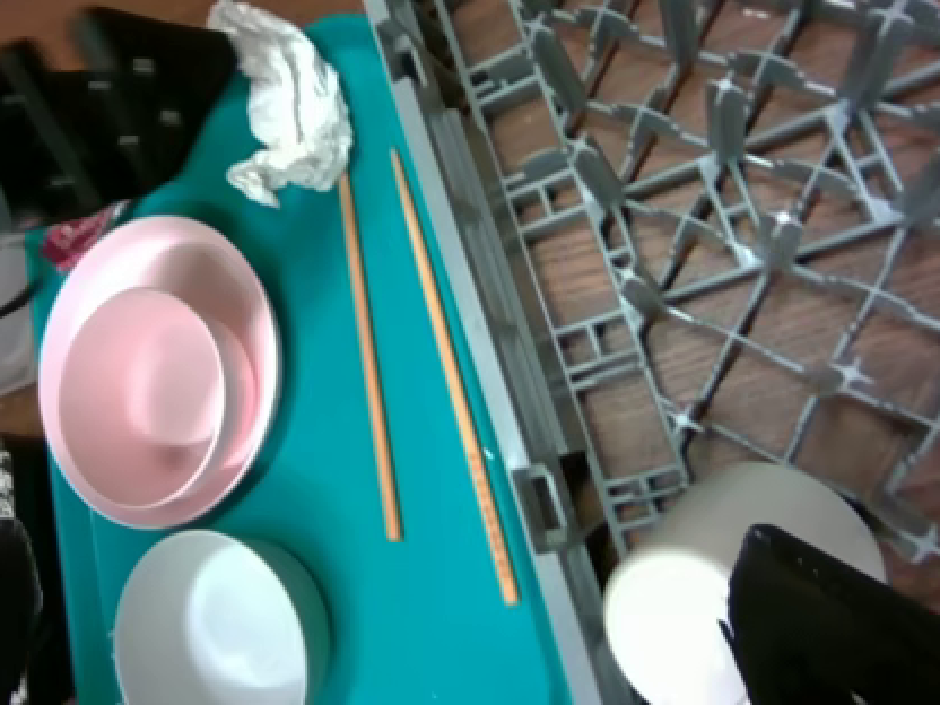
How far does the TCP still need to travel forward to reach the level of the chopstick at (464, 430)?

23.3 cm forward.

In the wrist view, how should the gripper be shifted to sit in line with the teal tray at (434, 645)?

2.6 cm right and 23.7 cm down, roughly.

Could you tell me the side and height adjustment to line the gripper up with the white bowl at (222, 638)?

Slide 9.1 cm left and 27.8 cm down.

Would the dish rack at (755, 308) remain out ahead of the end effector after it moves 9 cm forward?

yes

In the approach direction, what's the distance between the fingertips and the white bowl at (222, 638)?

Roughly 22.4 cm ahead of the tips.

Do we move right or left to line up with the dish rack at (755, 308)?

From what I can see, right.

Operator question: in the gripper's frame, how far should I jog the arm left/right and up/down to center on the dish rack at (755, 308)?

The sideways and vertical offset from the gripper's axis to the dish rack at (755, 308) is 16.0 cm right and 6.4 cm down.

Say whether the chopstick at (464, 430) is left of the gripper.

no

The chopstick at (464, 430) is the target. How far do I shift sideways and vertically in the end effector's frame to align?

Move the gripper 4.0 cm right and 14.2 cm down.

